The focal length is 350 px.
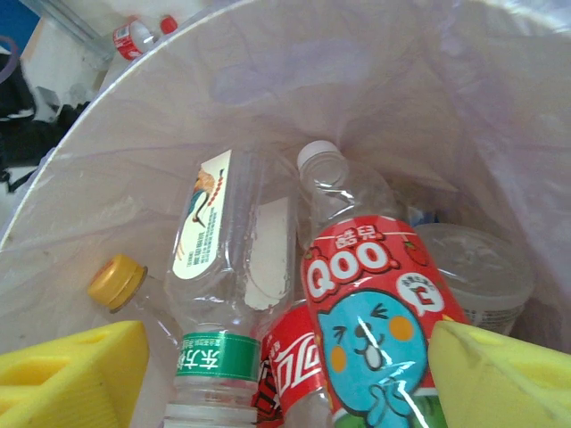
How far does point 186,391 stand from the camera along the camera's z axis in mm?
153

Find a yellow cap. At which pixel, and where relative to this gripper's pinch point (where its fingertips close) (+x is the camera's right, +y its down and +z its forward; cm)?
[116, 281], offset (-9.4, 0.4, 10.0)

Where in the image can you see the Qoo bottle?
(379, 330)

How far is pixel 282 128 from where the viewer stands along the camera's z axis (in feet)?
0.738

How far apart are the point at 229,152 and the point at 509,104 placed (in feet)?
0.455

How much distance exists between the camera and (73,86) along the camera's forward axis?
76.6cm

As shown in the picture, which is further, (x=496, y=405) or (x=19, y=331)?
(x=19, y=331)

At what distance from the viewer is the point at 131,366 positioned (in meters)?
0.086

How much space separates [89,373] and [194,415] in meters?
0.097

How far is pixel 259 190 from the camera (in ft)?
0.670

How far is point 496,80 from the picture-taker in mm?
112

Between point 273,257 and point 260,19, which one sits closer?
point 260,19

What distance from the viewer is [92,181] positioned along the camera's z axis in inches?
7.62

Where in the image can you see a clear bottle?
[219,294]

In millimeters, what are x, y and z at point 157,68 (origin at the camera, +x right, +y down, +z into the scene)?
(-63, -73, 175)

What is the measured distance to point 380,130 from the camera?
20.0cm

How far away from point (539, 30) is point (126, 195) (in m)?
0.206

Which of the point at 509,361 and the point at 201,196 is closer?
the point at 509,361

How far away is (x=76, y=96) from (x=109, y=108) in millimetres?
731

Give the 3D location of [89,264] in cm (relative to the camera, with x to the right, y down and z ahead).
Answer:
(-11.1, 2.9, 20.0)
